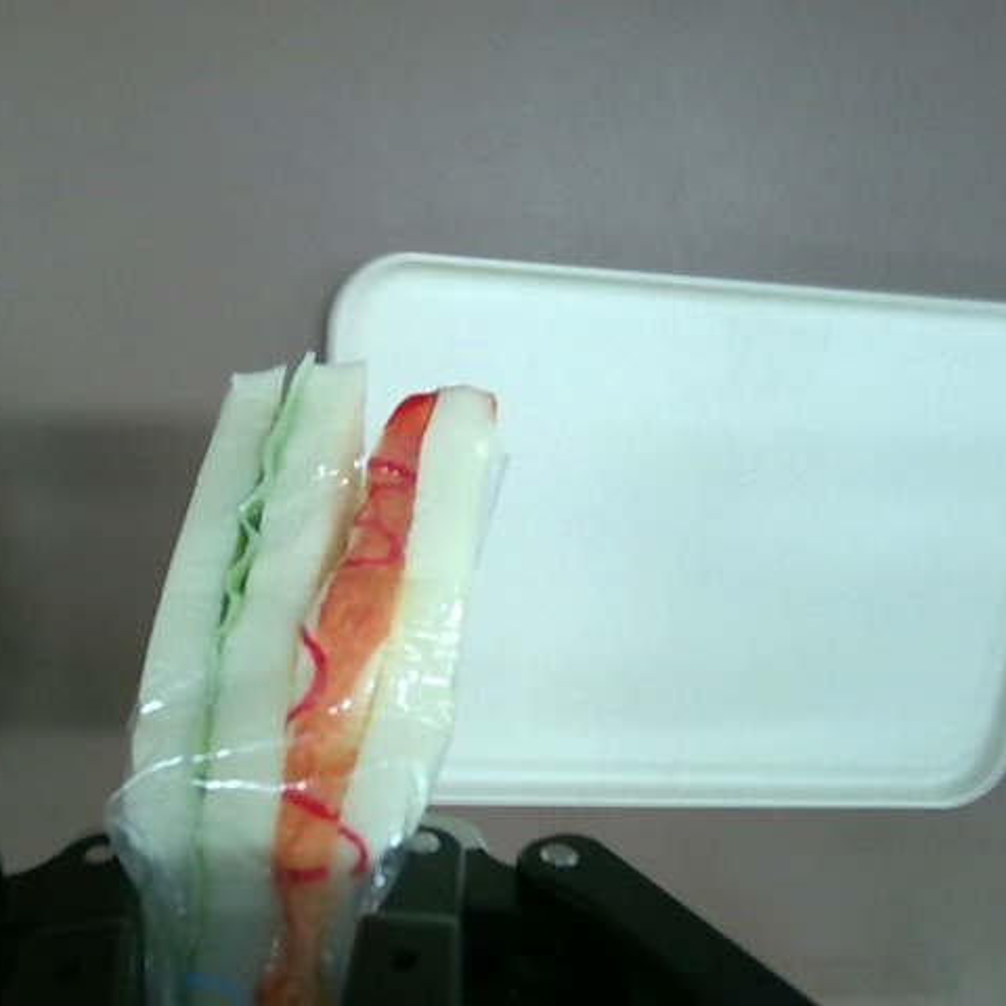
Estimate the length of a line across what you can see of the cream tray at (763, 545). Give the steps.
True size ≈ 27.3 cm
Edge pixels: (689, 805), (694, 279)
Size in the image = √((694 - 689)² + (805 - 279)²) = 526 px
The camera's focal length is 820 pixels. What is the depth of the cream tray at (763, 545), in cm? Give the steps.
Distance from the camera = focal length × true size / size in the image = 820 × 27.3 / 526 = 42.6 cm
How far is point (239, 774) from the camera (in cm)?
10.9
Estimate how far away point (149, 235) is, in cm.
34.6
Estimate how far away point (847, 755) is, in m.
0.436
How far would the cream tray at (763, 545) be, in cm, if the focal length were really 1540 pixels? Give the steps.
Distance from the camera = focal length × true size / size in the image = 1540 × 27.3 / 526 = 79.9 cm
